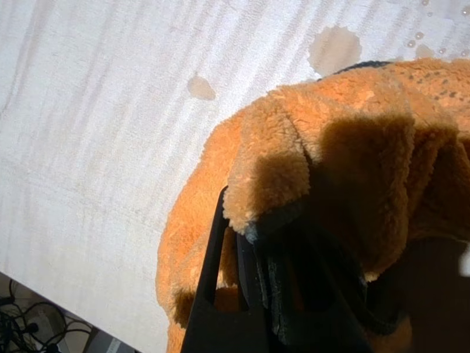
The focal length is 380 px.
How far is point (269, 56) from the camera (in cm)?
16.9
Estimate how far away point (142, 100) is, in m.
0.190
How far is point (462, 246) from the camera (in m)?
0.155
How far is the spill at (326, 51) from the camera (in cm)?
15.2
